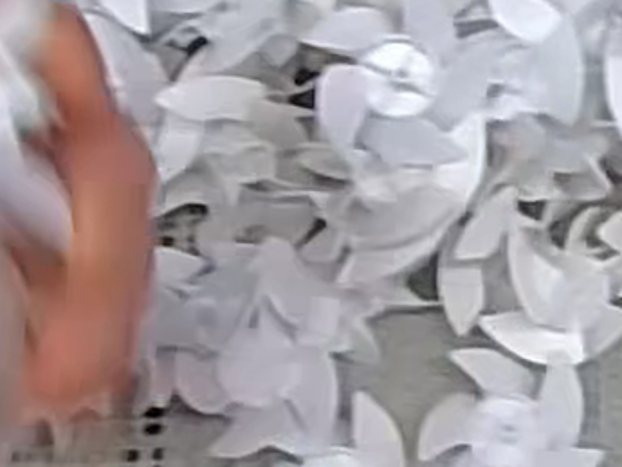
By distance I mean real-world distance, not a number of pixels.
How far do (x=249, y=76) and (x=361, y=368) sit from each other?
0.244ft

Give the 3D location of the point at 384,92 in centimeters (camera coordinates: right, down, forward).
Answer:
(1.6, -3.1, 29.7)

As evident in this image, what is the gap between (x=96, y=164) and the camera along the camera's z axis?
8.64 inches

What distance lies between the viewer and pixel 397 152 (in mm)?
294

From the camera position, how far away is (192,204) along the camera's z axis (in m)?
0.34

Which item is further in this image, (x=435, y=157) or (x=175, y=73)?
(x=175, y=73)

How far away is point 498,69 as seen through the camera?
29.5 centimetres

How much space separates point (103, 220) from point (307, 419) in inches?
4.02

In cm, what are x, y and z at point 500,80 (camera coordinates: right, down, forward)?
(4.2, -3.4, 29.5)

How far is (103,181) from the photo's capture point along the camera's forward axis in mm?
221

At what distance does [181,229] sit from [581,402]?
0.11m

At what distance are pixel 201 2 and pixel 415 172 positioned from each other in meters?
0.07

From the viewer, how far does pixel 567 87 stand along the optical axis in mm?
285

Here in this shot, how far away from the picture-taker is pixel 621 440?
12.42 inches

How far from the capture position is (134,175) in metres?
0.23

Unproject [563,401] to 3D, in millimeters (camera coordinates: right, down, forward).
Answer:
(59, 39, 309)

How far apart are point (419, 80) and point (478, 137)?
19 millimetres

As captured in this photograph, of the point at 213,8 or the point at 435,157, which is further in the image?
the point at 213,8

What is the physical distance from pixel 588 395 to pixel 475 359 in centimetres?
3.1

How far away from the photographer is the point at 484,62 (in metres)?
0.29
